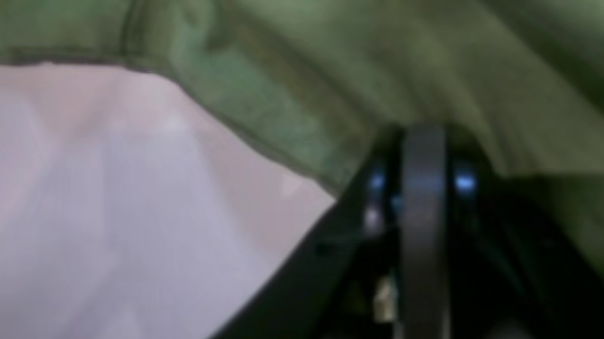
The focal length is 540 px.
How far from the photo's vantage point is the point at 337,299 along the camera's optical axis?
7.5 cm

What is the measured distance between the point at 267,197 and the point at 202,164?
0.060 feet

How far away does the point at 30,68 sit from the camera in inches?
6.25

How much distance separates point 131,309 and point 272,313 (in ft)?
0.329

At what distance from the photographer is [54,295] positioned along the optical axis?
0.565ft

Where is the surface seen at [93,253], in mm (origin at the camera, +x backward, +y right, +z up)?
(-162, -54, -23)

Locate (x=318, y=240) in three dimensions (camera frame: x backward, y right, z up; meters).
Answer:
(-0.086, 0.003, -0.011)

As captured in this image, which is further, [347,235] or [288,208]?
[288,208]

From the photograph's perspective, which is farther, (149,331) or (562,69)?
(149,331)

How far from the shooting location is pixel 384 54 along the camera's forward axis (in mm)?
112

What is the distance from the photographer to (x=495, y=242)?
0.082m

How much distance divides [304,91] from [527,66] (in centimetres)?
4.7

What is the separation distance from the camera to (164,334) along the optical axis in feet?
0.520

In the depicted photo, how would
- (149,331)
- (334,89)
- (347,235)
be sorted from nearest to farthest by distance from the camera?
(347,235) < (334,89) < (149,331)

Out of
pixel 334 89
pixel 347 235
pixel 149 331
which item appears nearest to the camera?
pixel 347 235

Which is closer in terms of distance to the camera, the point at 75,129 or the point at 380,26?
the point at 380,26

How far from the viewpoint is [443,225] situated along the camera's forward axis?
91 millimetres

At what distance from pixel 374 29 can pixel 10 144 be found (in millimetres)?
108

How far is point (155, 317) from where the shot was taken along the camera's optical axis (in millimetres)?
159

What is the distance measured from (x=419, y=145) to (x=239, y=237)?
0.193ft

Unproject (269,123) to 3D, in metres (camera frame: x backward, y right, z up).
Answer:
(-0.121, -0.006, 0.010)

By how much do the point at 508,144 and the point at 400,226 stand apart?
29mm

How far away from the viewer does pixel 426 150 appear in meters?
0.099
